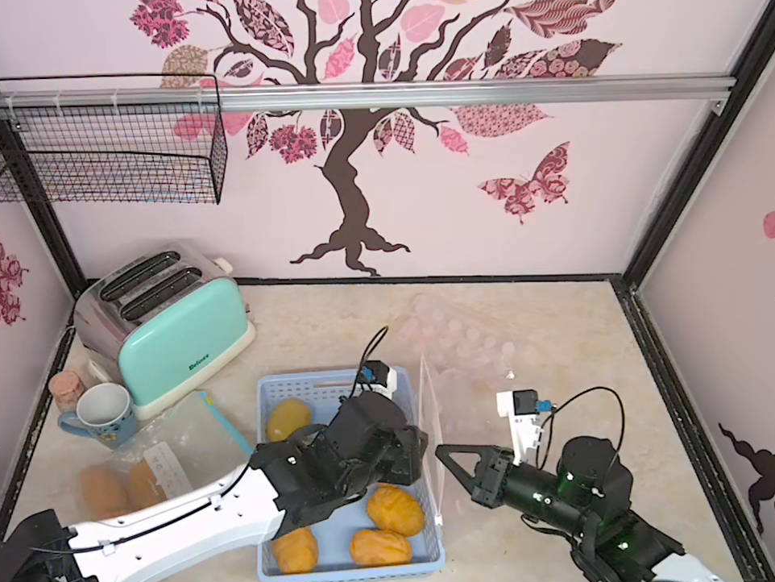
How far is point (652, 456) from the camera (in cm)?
97.9
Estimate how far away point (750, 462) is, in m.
0.95
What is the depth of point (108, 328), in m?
0.96
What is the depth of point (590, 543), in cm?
61.6
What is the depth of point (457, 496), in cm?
74.2
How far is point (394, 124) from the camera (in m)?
1.02
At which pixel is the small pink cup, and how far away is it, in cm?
(66, 387), 93.2 cm
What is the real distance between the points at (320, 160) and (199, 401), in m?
0.48
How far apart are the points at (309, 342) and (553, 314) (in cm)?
49.7
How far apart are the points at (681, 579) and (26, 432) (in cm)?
102.6
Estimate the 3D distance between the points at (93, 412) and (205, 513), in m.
0.53
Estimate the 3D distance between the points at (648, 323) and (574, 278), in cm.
17.6
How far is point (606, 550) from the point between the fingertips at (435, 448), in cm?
22.7
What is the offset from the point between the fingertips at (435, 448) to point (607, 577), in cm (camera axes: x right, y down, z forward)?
14.9, 10.1, -16.3
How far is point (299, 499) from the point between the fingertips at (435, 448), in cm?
27.7
